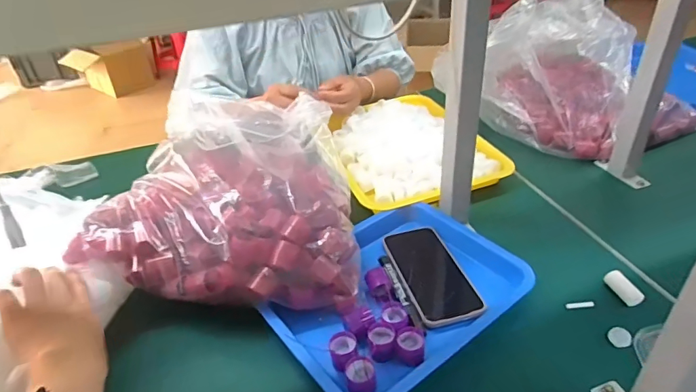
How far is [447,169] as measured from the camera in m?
0.617

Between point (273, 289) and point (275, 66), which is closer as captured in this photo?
point (273, 289)

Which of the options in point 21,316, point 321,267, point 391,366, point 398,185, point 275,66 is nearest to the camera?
point 21,316

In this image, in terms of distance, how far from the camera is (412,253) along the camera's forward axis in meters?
0.747

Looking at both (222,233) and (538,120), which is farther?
(538,120)

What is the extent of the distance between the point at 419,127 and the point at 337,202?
0.268 meters

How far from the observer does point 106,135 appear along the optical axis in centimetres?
263.7

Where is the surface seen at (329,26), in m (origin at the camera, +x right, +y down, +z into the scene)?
(-0.042, -0.383, 1.036)

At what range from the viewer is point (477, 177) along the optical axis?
0.722 meters

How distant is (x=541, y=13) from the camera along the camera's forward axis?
32.44 inches

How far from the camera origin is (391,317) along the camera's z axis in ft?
1.675

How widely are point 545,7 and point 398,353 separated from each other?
2.211 feet

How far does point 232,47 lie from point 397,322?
28.92 inches

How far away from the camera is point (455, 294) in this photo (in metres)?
0.719

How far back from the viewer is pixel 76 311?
411 mm

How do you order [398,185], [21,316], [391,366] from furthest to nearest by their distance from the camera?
[398,185] > [391,366] > [21,316]

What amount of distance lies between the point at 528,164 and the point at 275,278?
21.87 inches

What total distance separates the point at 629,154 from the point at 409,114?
355mm

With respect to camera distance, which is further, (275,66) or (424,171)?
(275,66)

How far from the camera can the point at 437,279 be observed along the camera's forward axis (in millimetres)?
733

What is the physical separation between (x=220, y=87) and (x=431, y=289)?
0.622 m

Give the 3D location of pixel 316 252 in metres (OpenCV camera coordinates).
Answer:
(-0.036, 0.065, 0.526)

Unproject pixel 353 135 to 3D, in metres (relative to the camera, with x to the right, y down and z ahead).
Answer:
(0.009, -0.110, 0.833)
